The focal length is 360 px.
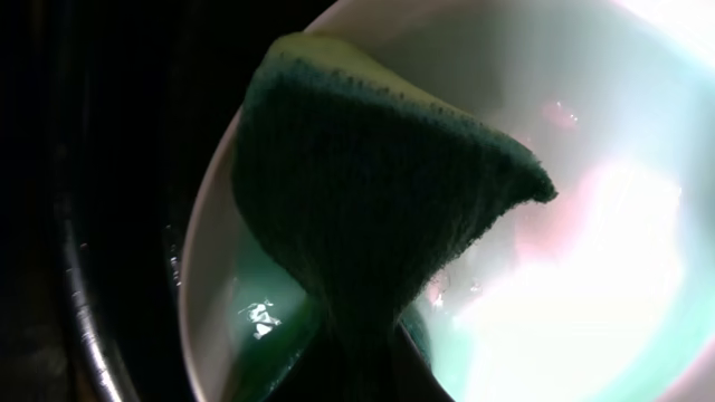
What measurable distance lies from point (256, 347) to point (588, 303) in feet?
0.351

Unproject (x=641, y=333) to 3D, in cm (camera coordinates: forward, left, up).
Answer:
(12.6, -9.9, -4.6)

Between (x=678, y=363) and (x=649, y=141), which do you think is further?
(x=678, y=363)

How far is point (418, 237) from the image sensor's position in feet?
0.260

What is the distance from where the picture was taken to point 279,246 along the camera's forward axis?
0.084 m

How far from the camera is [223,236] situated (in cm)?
9.4

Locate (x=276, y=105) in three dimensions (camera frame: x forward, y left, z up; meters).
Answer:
(0.078, 0.018, 0.021)

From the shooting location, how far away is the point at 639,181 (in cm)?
11.0

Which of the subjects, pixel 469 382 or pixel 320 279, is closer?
pixel 320 279

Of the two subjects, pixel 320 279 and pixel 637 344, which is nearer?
pixel 320 279

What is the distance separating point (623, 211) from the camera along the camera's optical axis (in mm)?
112

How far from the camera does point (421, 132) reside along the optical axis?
0.255 ft

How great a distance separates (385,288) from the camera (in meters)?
0.079

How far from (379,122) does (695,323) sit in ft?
0.454

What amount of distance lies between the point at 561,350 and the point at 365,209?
3.78 inches

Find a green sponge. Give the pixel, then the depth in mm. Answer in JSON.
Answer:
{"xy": [369, 201], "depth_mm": 77}

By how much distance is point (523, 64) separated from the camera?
96mm
